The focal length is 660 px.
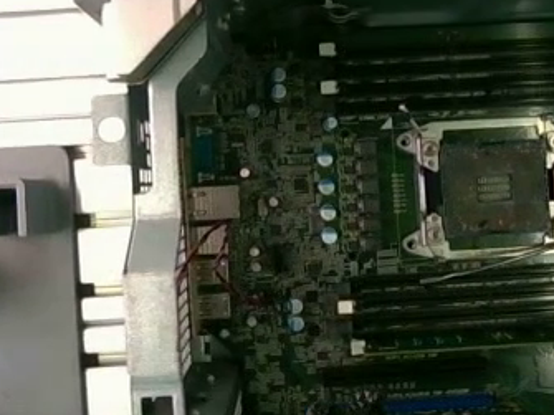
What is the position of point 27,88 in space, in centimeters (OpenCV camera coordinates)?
(-14.3, -6.9, 37.8)

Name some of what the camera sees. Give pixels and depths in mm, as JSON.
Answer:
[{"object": "cpu socket", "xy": [491, 181], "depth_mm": 353}]

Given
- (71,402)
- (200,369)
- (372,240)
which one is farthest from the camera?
(71,402)

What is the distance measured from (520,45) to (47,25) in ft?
0.878

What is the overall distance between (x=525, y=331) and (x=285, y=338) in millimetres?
129

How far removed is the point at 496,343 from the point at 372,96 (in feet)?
0.486

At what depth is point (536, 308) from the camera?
35.1 centimetres

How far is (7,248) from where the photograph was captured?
37.6 centimetres

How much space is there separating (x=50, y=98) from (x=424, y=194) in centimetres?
21.8

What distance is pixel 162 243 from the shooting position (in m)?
0.214

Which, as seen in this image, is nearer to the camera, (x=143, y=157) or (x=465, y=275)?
(x=143, y=157)

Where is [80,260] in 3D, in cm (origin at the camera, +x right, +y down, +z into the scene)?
(-11.2, 3.0, 38.0)

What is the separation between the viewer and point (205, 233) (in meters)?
0.330

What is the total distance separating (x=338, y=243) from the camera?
1.171 ft

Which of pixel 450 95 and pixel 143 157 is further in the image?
pixel 450 95

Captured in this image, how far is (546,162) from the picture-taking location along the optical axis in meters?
0.352

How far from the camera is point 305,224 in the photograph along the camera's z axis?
0.357 metres

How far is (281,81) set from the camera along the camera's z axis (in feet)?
1.164
